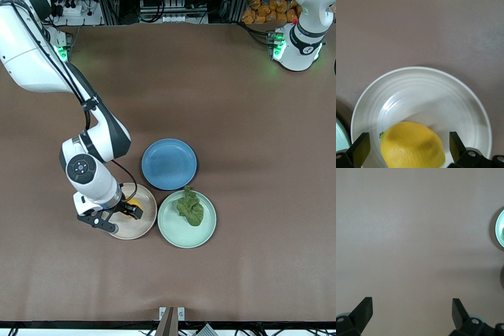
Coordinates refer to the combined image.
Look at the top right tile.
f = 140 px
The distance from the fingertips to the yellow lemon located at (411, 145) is 1.4 centimeters.
